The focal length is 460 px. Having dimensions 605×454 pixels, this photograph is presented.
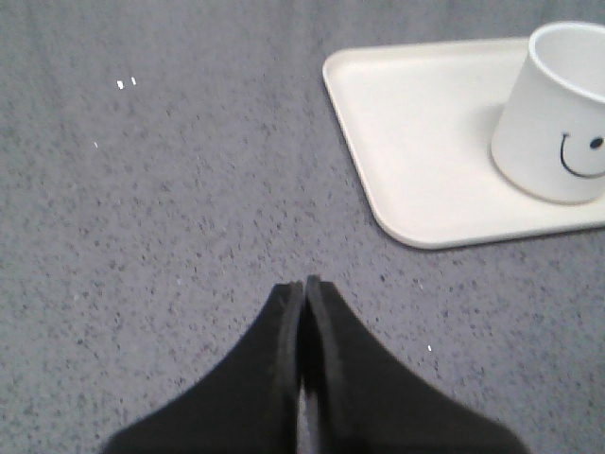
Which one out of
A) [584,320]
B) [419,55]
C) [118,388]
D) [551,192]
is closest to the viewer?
[118,388]

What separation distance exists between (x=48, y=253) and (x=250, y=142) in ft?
0.52

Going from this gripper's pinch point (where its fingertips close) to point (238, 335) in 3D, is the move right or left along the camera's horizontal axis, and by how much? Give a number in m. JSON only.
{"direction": "left", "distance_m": 0.035}

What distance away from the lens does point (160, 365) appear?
0.24 m

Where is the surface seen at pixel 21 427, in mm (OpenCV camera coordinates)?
(-132, 103, 219)

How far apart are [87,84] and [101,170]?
4.20 inches

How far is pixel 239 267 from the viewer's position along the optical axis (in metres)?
0.28

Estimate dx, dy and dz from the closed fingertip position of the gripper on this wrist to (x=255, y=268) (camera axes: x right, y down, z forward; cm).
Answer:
(-2.9, 0.4, 16.8)

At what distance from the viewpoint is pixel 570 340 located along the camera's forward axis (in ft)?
0.87

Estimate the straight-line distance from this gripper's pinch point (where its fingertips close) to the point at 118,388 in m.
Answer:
0.16

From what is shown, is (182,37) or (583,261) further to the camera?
(182,37)

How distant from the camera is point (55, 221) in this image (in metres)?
0.30

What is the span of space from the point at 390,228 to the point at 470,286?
0.06 metres

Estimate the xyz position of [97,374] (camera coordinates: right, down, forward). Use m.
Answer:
(-0.104, 0.084, 0.238)

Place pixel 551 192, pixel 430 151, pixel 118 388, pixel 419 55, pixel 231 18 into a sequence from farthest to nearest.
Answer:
1. pixel 231 18
2. pixel 419 55
3. pixel 430 151
4. pixel 551 192
5. pixel 118 388

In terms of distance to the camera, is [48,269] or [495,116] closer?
[48,269]

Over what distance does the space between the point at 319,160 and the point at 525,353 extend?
0.605 ft

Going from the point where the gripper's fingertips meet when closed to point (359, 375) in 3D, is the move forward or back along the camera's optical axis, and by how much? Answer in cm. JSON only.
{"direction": "back", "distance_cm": 4.6}

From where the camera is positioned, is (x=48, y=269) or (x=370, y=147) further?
(x=370, y=147)

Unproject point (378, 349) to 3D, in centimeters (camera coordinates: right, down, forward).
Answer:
(1.3, 2.4, 8.0)

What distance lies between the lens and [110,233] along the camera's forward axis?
0.969 ft

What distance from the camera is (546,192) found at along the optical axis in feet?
1.08

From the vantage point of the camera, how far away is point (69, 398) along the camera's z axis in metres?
0.23

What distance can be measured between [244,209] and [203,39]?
0.22 meters

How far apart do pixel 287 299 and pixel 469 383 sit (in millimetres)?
186

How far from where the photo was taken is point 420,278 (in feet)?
0.94

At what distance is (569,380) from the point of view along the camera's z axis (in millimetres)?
251
